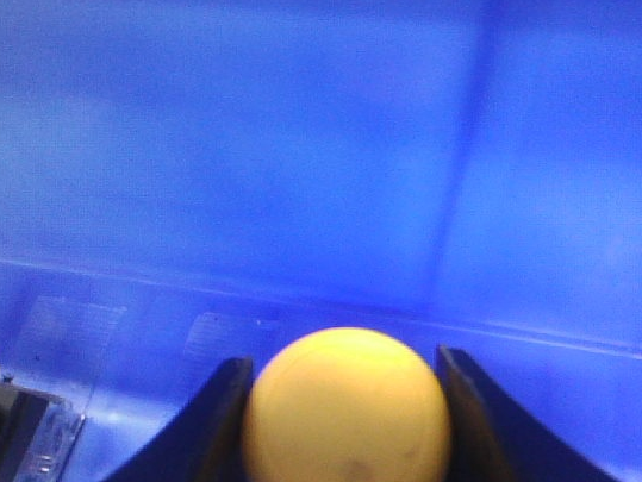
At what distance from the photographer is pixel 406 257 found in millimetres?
164

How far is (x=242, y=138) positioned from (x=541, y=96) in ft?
0.197

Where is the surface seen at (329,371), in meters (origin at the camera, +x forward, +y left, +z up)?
(0.102, -0.001, -0.023)

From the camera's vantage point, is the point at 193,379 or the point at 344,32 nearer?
the point at 344,32

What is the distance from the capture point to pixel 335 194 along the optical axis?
0.139 m

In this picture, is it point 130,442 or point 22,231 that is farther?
point 22,231

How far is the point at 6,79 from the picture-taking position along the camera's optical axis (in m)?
0.122

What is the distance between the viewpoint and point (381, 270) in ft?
0.572

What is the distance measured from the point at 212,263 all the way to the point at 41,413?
0.211 feet

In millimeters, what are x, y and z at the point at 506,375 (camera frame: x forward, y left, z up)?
(172, -55, -40)

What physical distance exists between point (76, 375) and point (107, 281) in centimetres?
3.1

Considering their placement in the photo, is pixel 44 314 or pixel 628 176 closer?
pixel 628 176

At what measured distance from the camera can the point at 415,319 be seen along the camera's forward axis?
7.16 inches

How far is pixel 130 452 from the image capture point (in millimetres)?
170

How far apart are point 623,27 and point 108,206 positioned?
137 millimetres

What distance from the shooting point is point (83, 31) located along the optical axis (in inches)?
4.11

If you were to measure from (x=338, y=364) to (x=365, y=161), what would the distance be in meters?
0.045

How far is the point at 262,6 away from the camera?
0.299ft

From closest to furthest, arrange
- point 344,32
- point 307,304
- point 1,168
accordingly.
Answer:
point 344,32, point 1,168, point 307,304

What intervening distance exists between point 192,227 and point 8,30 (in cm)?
7.6

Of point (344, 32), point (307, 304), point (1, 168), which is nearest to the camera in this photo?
point (344, 32)

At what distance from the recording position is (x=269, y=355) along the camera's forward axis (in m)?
0.179

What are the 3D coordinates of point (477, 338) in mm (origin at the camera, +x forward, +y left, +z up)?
(177, -47, -30)
